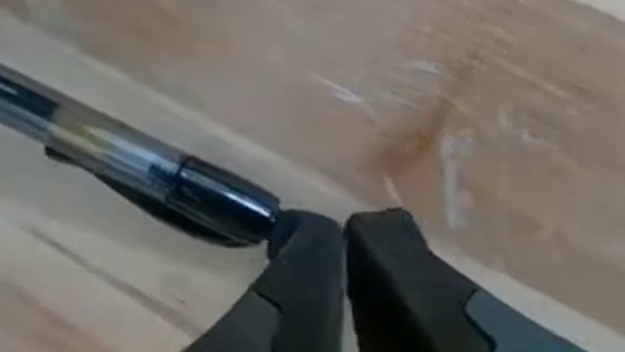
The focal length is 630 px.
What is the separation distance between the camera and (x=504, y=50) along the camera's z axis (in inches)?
3.86

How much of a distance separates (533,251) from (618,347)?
0.02 m

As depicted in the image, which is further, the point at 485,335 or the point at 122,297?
the point at 122,297

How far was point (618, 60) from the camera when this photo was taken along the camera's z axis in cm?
9.3

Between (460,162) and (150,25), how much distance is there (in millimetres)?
63

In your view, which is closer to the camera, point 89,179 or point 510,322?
point 510,322

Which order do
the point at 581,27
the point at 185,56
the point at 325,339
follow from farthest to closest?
the point at 185,56 → the point at 581,27 → the point at 325,339

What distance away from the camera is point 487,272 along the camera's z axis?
107mm

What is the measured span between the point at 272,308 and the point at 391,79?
0.05m

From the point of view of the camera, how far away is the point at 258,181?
0.383 feet

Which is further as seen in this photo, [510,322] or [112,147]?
[112,147]

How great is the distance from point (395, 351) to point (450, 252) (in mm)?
36

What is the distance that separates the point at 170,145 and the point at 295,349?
0.223ft

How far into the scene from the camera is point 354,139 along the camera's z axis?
0.11 metres

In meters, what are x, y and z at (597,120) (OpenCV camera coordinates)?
(0.043, -0.009, 0.096)

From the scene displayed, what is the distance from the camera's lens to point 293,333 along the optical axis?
0.213 feet

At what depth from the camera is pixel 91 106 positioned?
0.12m

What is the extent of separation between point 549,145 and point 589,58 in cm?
1.5

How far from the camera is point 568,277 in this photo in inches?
4.06

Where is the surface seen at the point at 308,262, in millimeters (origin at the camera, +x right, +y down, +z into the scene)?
(-1, 11, 83)

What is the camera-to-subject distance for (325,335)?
6.5 centimetres

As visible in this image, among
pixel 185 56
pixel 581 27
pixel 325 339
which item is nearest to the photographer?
pixel 325 339

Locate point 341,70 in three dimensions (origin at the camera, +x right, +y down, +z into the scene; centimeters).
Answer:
(0.5, -1.8, 10.7)
